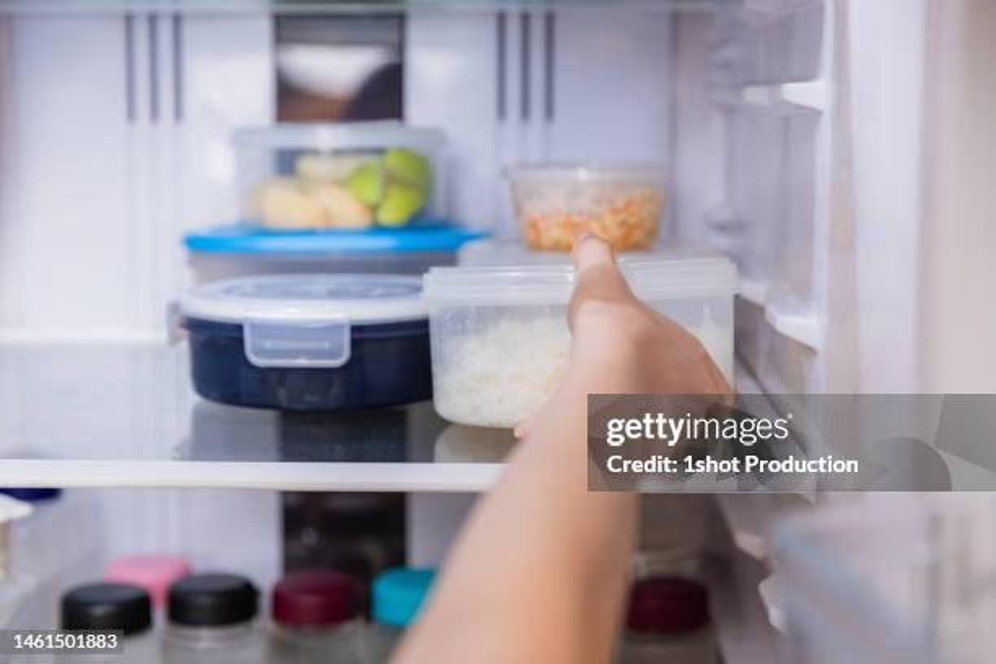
Camera distance of the spot at [98, 277], in m? Number only.
1.47
I'd like the distance from the camera to the container with diced vegetables @ [340, 176]. Answer in m. Number only.
1.37
The white lid @ [562, 282] to the plastic food container @ [532, 329], how far, in m? Number only.
0.03
